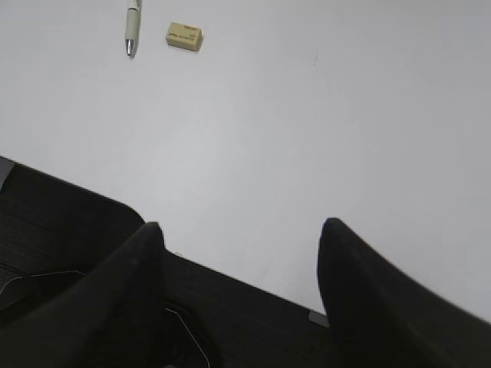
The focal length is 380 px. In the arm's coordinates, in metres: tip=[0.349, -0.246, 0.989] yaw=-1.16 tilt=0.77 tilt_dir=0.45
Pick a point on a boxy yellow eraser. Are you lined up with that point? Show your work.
Boxy yellow eraser: at (181, 36)
Spot straight below the gripper: (248, 283)
Offset right in the image ≈ -0.063 m
Offset up in the image ≈ 0.240 m
Image right, in the arm's axes = (cos(yaw), sin(yaw)) = (cos(-1.16), sin(-1.16)) = (0.399, -0.917)
Image up, in the arm's axes = (-sin(yaw), cos(yaw)) = (0.917, 0.399)
Move = offset right × image right + offset up × image up = -0.063 × (0.399, -0.917) + 0.240 × (0.917, 0.399) = (0.195, 0.154) m
New position = tip + move = (0.349, -0.246) + (0.195, 0.154) = (0.544, -0.092) m
Distance to move = √(0.195² + 0.154²) = 0.248 m
Lined up (within 0.02 m)? 0.248 ≥ 0.02, so no
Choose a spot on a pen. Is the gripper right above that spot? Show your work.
Pen: at (132, 34)
Spot straight below the gripper: (248, 283)
Offset right in the image ≈ -0.114 m
Offset up in the image ≈ 0.245 m
Image right, in the arm's axes = (cos(yaw), sin(yaw)) = (cos(-1.16), sin(-1.16)) = (0.399, -0.917)
Image up, in the arm's axes = (-sin(yaw), cos(yaw)) = (0.917, 0.399)
Move = offset right × image right + offset up × image up = -0.114 × (0.399, -0.917) + 0.245 × (0.917, 0.399) = (0.179, 0.202) m
New position = tip + move = (0.349, -0.246) + (0.179, 0.202) = (0.528, -0.044) m
Distance to move = √(0.179² + 0.202²) = 0.270 m
Lined up (within 0.02 m)? 0.270 ≥ 0.02, so no
